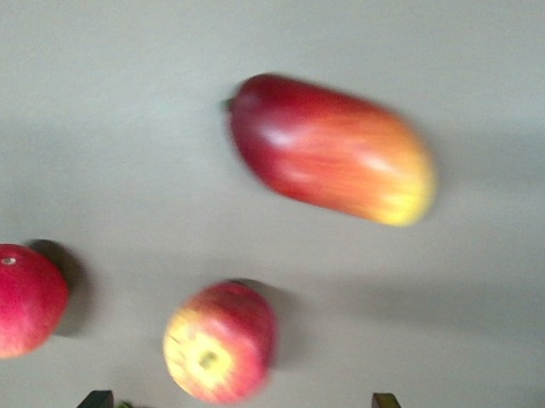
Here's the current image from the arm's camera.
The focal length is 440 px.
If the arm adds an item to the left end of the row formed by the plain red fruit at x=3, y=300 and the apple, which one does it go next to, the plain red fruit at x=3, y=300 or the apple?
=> The plain red fruit
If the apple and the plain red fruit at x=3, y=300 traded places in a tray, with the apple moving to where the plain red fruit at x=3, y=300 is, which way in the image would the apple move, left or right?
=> Left
